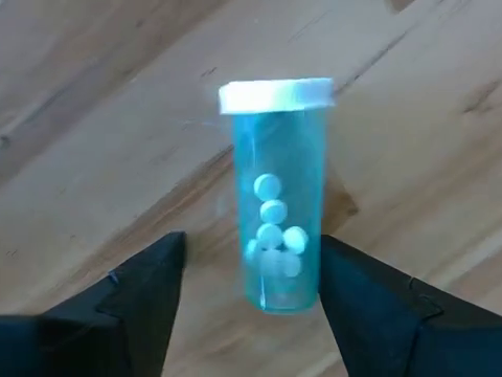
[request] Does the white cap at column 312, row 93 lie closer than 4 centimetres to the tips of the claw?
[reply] no
